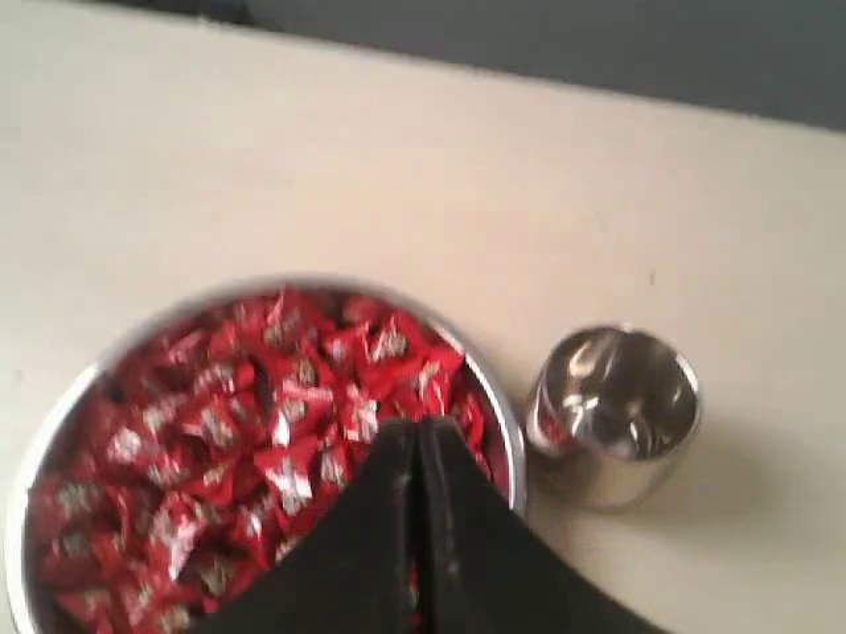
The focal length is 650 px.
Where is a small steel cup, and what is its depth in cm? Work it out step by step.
Location: (612, 416)
Endpoints: (563, 496), (655, 337)
Apparent size = sqrt((655 - 563)**2 + (496 - 337)**2) = 184 px
Physical size ~ 9.0 cm
Depth = focal length * physical size / apparent size = 650 * 9.0 / 184 = 31.8 cm
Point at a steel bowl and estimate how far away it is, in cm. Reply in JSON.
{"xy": [506, 439], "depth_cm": 31.2}
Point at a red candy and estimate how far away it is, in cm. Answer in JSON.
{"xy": [230, 429], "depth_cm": 32.7}
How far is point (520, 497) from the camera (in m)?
0.297
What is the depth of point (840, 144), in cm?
48.3
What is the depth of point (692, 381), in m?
0.286
